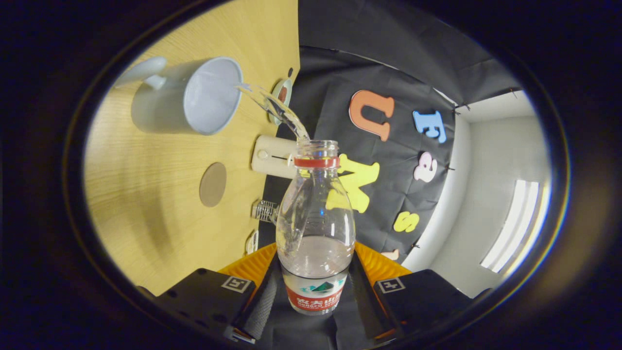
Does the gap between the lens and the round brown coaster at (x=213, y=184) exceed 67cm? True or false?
false

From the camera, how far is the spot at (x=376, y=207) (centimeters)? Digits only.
99.8

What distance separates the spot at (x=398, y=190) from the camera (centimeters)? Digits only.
99.7

